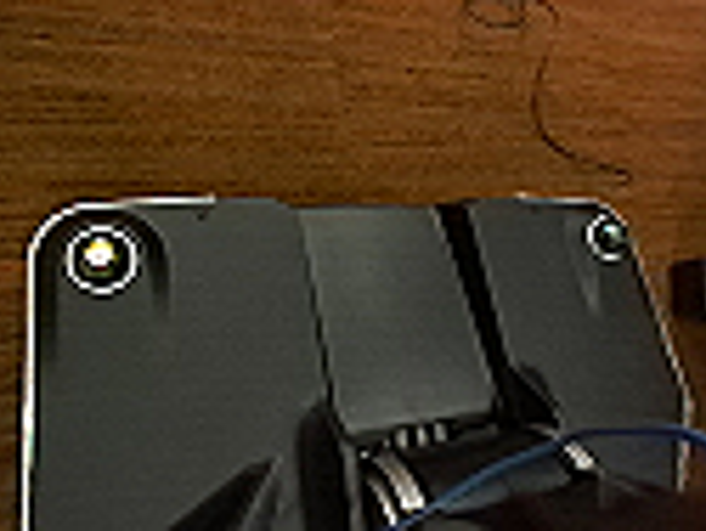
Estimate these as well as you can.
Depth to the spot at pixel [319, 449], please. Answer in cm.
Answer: About 43 cm
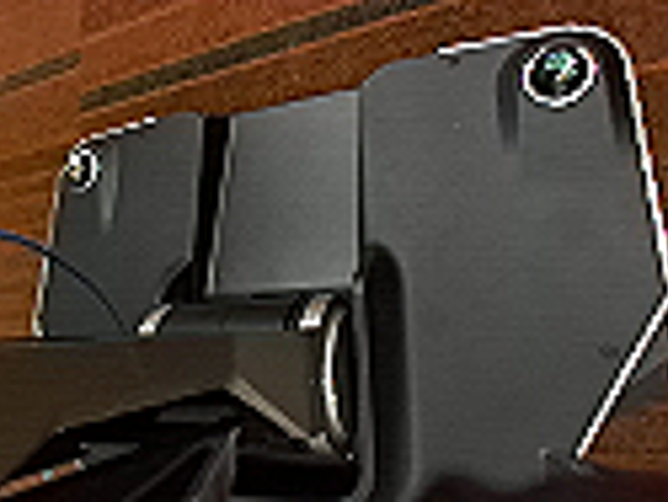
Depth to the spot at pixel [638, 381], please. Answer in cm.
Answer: About 37 cm
